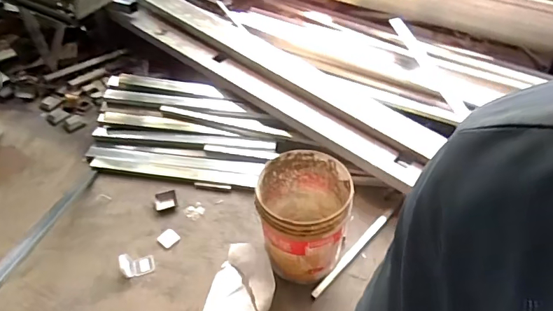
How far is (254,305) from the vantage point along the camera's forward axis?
1.549 meters

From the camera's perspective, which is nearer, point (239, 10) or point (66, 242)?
point (66, 242)

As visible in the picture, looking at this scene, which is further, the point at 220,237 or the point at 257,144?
the point at 257,144

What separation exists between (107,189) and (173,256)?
50.3cm

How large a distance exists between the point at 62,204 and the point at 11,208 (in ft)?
1.152

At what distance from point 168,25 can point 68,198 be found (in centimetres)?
113.8

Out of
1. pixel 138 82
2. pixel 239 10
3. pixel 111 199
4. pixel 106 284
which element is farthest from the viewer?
pixel 239 10

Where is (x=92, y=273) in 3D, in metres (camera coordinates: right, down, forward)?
(-0.695, 0.446, 1.710)

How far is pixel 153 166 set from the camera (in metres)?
2.015

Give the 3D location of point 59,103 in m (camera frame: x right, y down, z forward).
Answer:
(-1.178, -0.283, 2.448)

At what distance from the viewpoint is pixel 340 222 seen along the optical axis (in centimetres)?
136.9

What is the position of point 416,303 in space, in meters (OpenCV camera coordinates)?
(0.090, 0.095, 0.290)

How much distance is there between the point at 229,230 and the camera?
177.9 centimetres

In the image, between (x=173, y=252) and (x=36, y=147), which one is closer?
(x=173, y=252)

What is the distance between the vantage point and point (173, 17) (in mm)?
2473

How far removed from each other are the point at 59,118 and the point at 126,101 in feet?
1.458

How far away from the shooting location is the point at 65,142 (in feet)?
7.445

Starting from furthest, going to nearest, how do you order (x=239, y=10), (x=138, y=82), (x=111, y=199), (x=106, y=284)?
(x=239, y=10), (x=138, y=82), (x=111, y=199), (x=106, y=284)

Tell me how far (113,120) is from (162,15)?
28.60 inches

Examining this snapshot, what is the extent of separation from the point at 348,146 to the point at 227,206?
555mm

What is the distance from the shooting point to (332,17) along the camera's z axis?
2.431 metres

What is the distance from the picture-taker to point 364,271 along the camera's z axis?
1621 mm

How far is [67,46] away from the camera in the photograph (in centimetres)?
260.5
